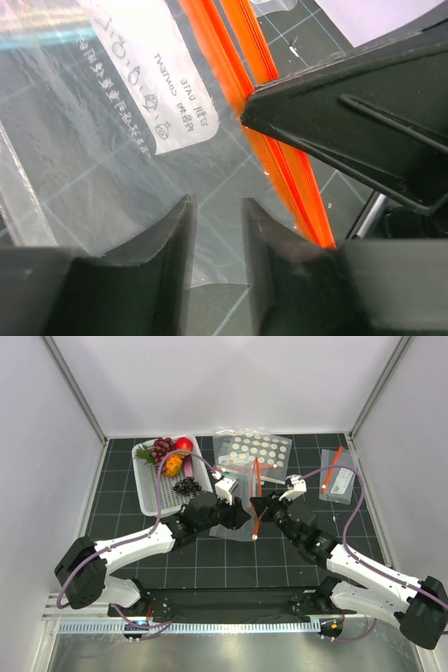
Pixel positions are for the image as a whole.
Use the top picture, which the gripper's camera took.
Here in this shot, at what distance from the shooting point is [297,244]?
0.267 ft

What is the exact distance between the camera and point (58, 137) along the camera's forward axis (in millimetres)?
282

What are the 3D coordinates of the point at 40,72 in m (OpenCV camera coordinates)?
(-0.197, -0.104, 0.291)

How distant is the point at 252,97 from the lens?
0.336 feet

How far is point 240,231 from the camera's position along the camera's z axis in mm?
331

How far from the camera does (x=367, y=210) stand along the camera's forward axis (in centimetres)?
41.7

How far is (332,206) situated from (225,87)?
0.339 metres

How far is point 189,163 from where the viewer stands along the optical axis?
331mm

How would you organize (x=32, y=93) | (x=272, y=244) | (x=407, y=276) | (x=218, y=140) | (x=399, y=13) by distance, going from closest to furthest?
(x=407, y=276), (x=272, y=244), (x=32, y=93), (x=218, y=140), (x=399, y=13)

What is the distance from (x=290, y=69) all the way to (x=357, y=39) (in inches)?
7.96

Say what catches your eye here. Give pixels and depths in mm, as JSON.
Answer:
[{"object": "zip-top bag", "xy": [224, 168], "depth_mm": 346}]

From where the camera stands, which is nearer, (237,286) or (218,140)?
(237,286)

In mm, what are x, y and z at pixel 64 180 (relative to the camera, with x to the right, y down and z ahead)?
(-161, 12, 274)

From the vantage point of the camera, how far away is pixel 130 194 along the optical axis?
0.294 metres

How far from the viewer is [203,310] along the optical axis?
0.290 m

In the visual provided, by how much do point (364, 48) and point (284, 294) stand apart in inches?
3.53

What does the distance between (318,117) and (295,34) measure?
0.436 meters

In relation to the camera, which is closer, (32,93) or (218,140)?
(32,93)
